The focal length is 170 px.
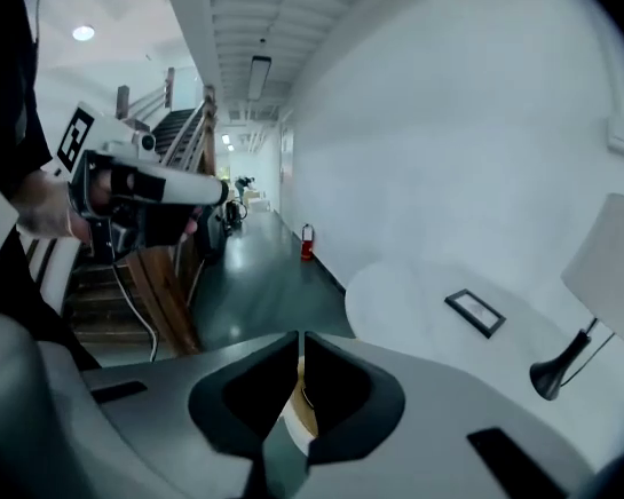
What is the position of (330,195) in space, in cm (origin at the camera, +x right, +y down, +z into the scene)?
(17.7, -51.9, 160.1)

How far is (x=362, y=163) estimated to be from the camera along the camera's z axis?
3.632 ft

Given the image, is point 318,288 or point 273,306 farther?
point 318,288

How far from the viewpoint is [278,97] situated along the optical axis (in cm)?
257.9

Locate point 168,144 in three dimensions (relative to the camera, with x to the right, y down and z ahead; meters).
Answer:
(-2.491, -1.851, 2.195)

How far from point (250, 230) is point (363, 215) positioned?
8.237 feet

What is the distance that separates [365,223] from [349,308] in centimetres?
89.3

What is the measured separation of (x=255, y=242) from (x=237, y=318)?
5.204 ft

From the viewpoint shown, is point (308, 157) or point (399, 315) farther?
point (308, 157)

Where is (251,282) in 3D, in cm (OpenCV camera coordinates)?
(-62.5, 33.9, 170.4)

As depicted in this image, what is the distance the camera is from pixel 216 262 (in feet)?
6.506

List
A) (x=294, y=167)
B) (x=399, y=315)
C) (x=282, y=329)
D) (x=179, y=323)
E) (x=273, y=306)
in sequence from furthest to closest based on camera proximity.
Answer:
(x=294, y=167)
(x=273, y=306)
(x=282, y=329)
(x=179, y=323)
(x=399, y=315)

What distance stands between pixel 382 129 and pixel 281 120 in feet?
10.099

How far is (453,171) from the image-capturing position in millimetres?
563

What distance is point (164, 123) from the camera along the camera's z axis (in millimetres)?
2388

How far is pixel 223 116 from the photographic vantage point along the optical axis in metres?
3.003

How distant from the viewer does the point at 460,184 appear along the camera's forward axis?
1.803ft

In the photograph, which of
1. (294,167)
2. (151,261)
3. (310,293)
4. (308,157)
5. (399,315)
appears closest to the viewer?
(399,315)

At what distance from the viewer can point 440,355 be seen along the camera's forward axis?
0.859ft

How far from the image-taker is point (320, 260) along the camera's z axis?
1996 mm

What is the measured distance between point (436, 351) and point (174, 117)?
4.977 metres

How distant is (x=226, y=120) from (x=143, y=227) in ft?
15.336

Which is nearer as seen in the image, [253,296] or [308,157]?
[253,296]
